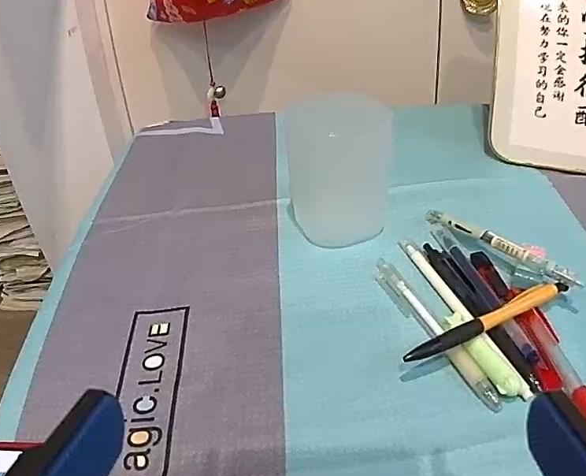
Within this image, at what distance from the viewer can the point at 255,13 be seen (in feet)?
2.219

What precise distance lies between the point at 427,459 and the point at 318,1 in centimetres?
64.4

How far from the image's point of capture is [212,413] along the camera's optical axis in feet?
0.826

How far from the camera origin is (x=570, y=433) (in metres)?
0.080

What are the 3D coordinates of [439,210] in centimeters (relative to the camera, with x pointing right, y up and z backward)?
(11.9, 2.3, -38.1)

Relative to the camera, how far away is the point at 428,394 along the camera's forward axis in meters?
0.249

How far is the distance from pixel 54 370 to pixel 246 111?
58.4 centimetres

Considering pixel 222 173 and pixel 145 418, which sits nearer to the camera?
pixel 145 418

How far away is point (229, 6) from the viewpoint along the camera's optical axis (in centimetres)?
59.5

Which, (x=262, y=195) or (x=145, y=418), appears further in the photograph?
(x=262, y=195)

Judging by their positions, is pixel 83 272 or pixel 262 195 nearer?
pixel 83 272

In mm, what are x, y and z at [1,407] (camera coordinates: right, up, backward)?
(-190, -105, -256)

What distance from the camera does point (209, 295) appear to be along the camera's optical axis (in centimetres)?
32.6

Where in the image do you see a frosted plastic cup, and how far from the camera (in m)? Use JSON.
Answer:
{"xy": [339, 172], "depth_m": 0.318}

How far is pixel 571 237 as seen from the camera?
1.114 ft

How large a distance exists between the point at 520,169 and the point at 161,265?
0.336 metres

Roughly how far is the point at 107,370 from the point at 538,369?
0.260 meters

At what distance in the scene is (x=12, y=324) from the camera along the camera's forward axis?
3.406ft
